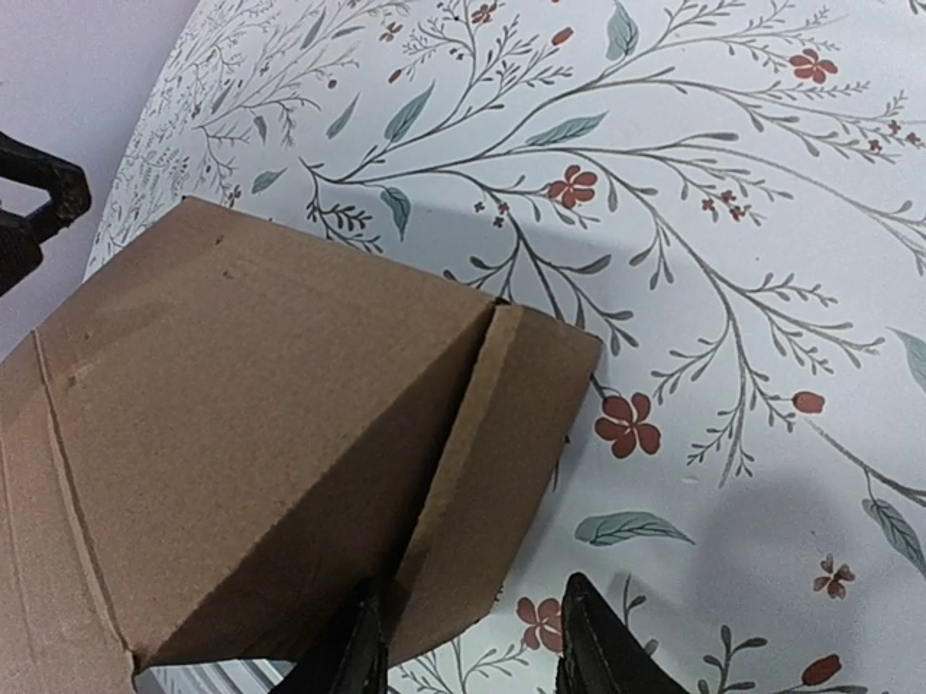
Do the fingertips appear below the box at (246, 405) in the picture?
Yes.
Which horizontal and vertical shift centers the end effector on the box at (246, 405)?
Translate 0.043 m left and 0.039 m up.
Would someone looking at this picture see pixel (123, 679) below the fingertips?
Yes.
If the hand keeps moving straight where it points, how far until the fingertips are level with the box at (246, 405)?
The box at (246, 405): 0.012 m.
